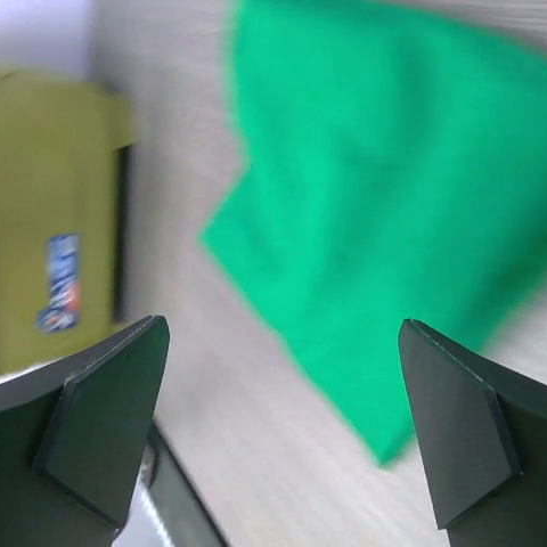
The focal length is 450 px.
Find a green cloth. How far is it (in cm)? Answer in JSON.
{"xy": [432, 160], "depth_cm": 19.8}
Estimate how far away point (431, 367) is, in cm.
11.6
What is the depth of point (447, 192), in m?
0.194
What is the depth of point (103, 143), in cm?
47.5
